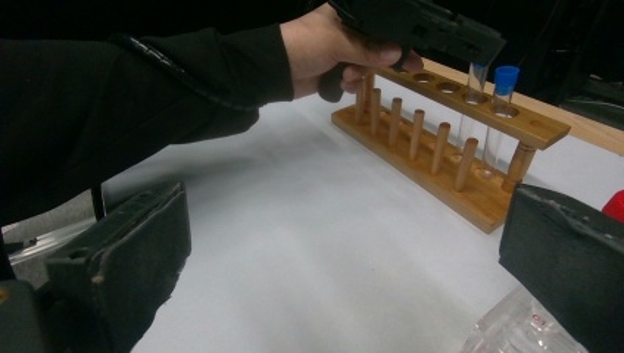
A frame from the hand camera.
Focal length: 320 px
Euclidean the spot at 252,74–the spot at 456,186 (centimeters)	21.3
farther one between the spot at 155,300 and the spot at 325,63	spot at 325,63
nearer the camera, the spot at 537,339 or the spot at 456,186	spot at 537,339
